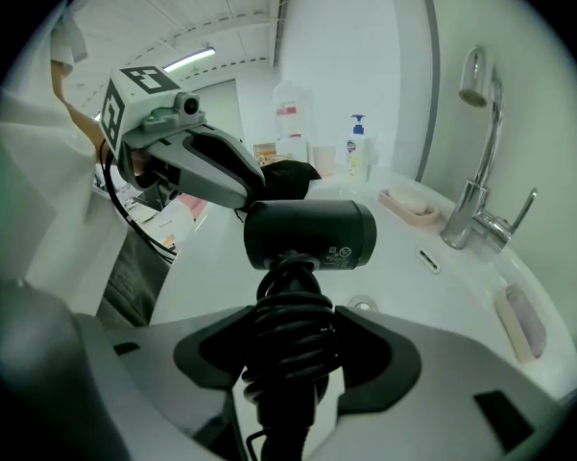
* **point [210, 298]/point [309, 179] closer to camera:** point [210, 298]
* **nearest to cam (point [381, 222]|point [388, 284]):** point [388, 284]
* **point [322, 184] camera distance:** 43.1 cm
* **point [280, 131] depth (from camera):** 119.0 cm
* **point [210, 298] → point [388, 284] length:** 30.5 cm
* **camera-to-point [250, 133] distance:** 306.6 cm
